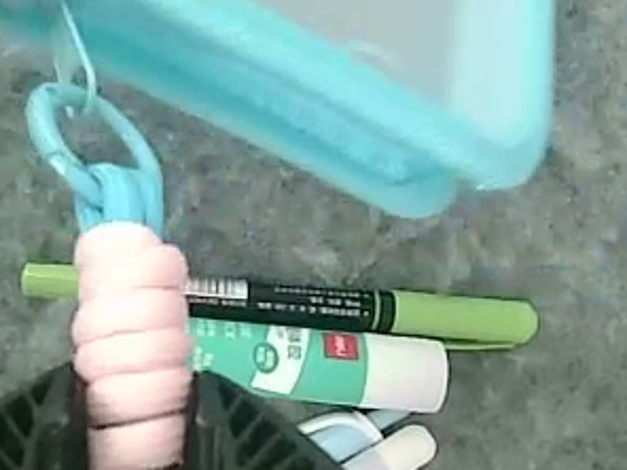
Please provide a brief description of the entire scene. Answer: Several small items, including a green-and-black marker and a green-and-white glue stick, lie on a mottled grey surface. A translucent light blue object with rounded corners occupies the top of the view, with a blue ring near its left side. A pink, ridged part and black structures extend into the view from the lower edge.
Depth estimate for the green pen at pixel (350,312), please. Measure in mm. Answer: Approx. 268 millimetres.
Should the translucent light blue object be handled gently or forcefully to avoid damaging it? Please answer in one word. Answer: Gently
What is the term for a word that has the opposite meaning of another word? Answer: A word with the opposite meaning of another is called an antonym.
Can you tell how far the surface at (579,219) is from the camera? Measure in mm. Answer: Approx. 293 millimetres.
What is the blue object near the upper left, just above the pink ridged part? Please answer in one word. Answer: Ring
